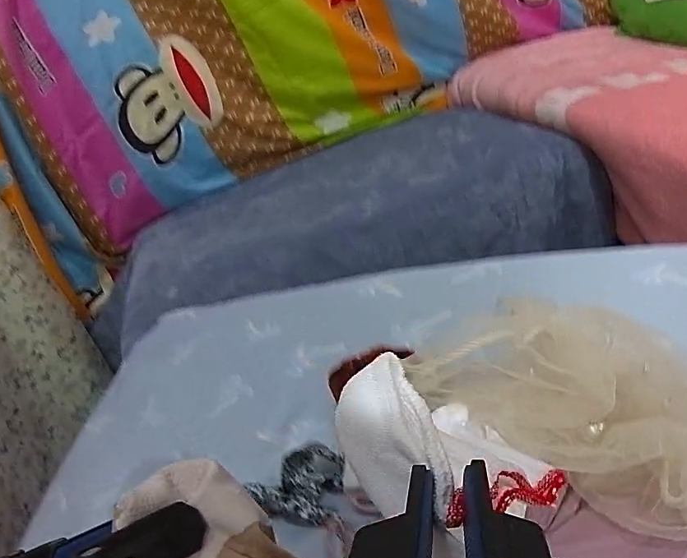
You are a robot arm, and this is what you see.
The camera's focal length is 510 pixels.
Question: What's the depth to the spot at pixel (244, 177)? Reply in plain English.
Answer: The depth is 95.7 centimetres.

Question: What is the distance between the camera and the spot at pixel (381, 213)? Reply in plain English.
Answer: It's about 66.8 centimetres away.

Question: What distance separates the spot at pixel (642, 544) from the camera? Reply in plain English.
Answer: The depth is 18.5 centimetres.

